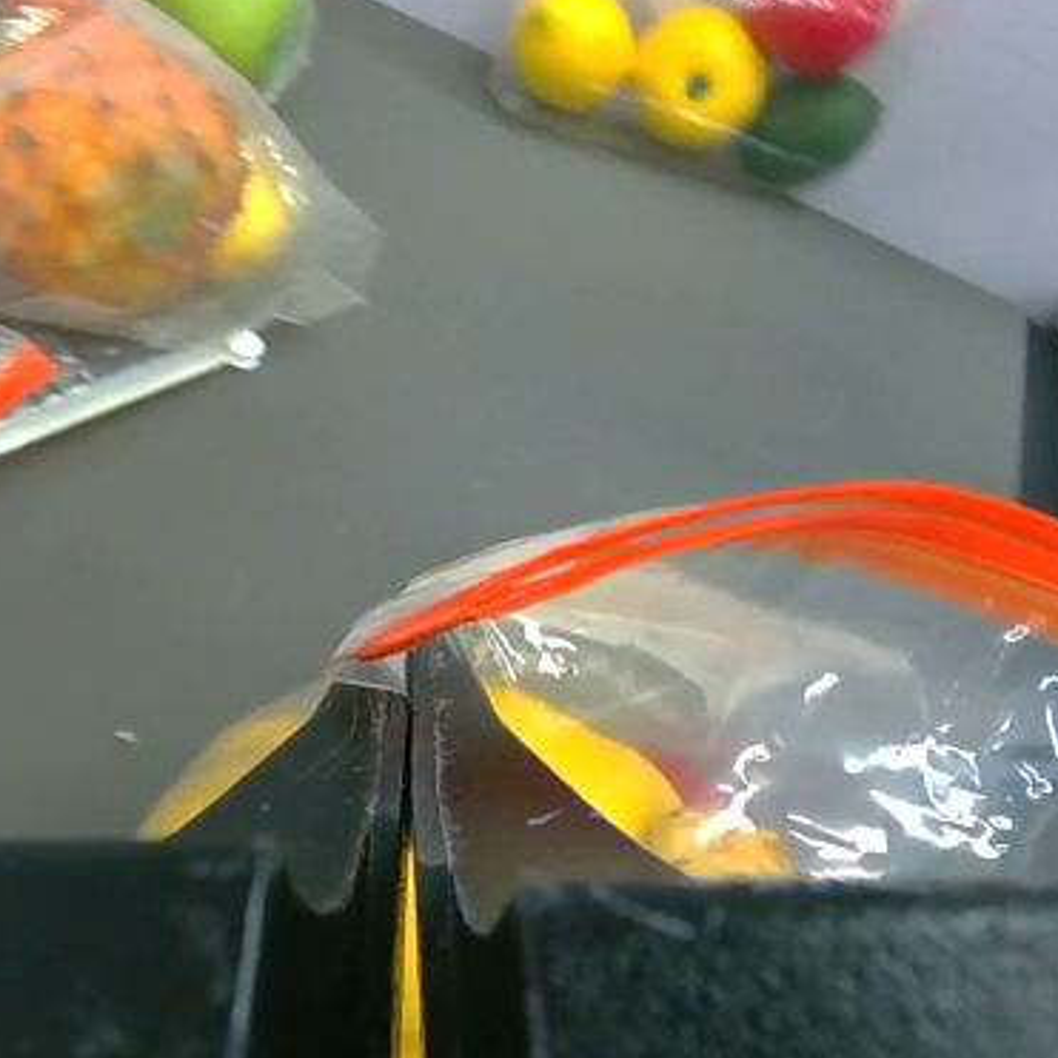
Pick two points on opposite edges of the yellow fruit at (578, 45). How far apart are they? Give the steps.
Physical size ≈ 7.0 cm
Edge pixels: (514, 45), (634, 45)
Apparent size = 634 - 514 = 120 px
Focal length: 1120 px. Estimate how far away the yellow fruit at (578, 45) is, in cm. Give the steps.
Depth = focal length * physical size / apparent size = 1120 * 7.0 / 120 = 65.3 cm
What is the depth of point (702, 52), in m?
0.626
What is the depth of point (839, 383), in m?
0.581
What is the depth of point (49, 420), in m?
0.409
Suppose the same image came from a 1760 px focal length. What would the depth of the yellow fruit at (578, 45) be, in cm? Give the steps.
Depth = focal length * physical size / apparent size = 1760 * 7.0 / 120 = 102.7 cm
